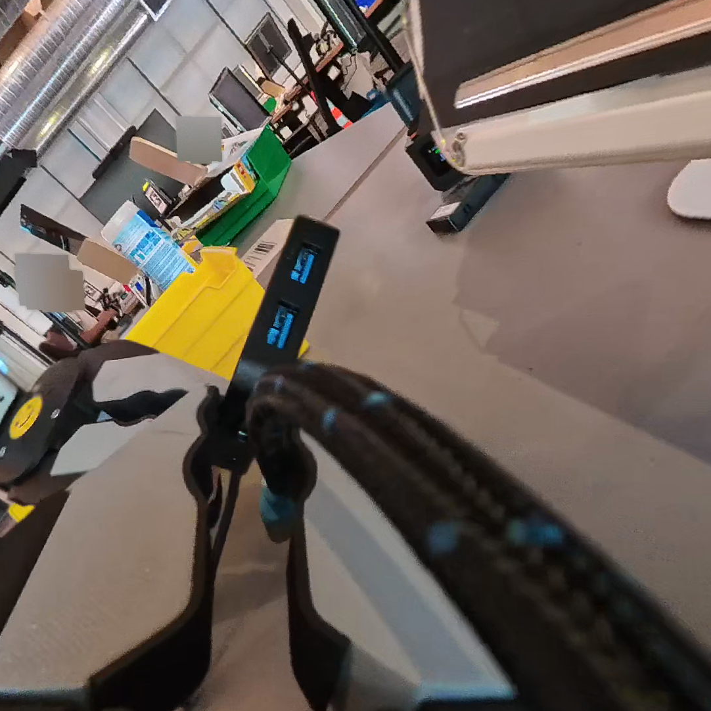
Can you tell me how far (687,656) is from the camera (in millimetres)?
56

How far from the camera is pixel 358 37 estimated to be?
6.179 ft

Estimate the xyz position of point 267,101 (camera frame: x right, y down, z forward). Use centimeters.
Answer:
(-91.6, -233.4, 537.1)

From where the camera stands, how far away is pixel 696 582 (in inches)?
6.06

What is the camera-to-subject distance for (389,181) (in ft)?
2.130

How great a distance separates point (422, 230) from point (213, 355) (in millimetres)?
199

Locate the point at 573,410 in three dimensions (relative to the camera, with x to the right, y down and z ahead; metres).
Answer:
(0.081, 0.024, 0.226)

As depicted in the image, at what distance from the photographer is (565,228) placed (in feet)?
1.084

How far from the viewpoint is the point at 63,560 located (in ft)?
0.227

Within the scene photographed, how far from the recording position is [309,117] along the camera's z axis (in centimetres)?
534.5

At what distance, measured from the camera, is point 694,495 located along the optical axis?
0.173m

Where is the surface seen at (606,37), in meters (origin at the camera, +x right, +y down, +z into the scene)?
(0.064, -0.083, 0.176)

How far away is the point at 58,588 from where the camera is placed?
6.4 cm
